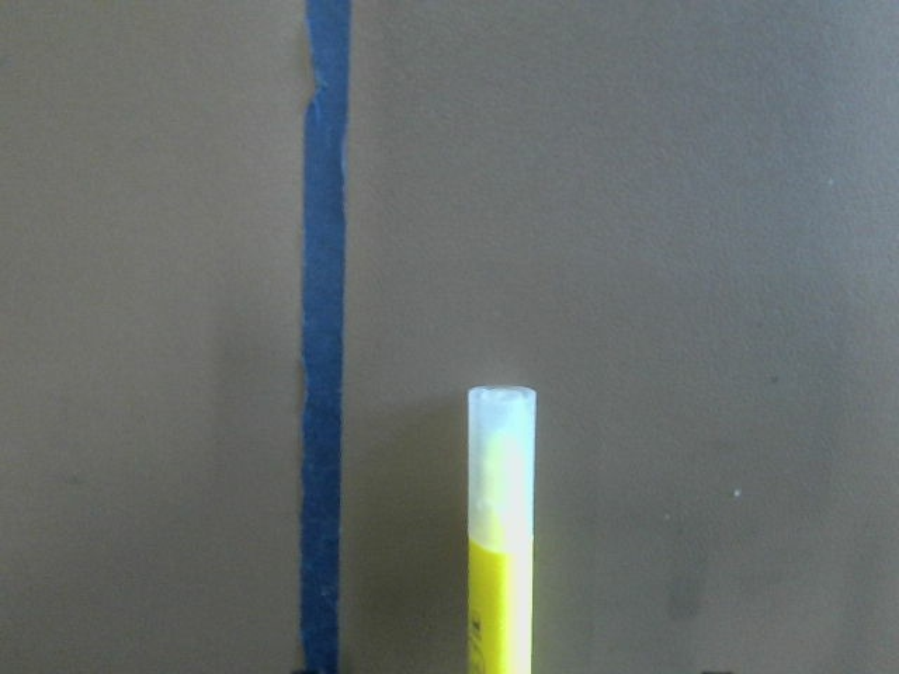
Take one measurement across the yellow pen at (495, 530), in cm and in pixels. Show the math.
Real size ≈ 1.6 cm
Endpoints: (468, 530), (533, 530)
Size in pixels = 533 − 468 = 65 px
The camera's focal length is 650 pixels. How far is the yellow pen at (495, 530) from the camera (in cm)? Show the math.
Depth = focal length × real size ÷ size in pixels = 650 × 1.6 ÷ 65 = 16.0 cm
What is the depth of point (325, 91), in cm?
14.9
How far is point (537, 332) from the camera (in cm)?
15.7
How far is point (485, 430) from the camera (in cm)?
15.0
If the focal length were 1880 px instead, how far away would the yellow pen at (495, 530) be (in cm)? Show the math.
Depth = focal length × real size ÷ size in pixels = 1880 × 1.6 ÷ 65 = 46.3 cm
